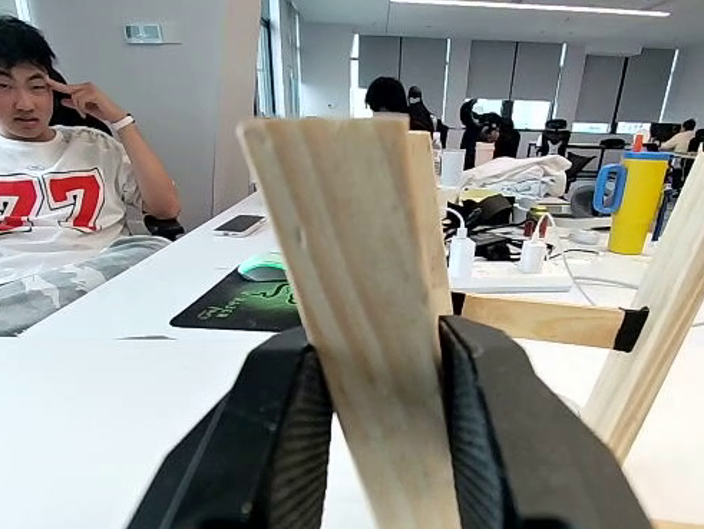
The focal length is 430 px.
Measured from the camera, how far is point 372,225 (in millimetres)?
76

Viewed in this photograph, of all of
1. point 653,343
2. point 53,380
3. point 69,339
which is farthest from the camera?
point 69,339

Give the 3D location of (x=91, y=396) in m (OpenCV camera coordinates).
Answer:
(-0.238, 0.122, 0.409)

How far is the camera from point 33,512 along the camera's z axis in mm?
282

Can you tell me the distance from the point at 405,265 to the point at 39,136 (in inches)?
59.99

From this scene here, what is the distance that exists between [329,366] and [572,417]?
44 mm

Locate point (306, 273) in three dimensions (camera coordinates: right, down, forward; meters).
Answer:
(-0.008, 0.002, 0.079)

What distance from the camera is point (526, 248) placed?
2.273 feet

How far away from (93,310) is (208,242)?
37.1cm

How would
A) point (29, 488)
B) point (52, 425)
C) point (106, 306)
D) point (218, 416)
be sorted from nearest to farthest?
point (218, 416), point (29, 488), point (52, 425), point (106, 306)

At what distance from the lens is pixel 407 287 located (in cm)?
7.7

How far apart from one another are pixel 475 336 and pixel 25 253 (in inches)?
53.17

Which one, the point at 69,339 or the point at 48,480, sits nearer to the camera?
the point at 48,480

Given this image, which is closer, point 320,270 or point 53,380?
point 320,270

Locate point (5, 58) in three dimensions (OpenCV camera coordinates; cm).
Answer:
(-82.7, -49.0, 114.1)

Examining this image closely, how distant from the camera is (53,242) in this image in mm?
1169

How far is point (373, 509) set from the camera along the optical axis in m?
0.094

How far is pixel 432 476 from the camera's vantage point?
8.9 centimetres

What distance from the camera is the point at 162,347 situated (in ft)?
1.649

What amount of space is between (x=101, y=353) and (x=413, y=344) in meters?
0.507

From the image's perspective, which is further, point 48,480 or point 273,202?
point 48,480

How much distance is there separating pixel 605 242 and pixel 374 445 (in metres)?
1.075

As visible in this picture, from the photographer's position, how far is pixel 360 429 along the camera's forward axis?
87 millimetres
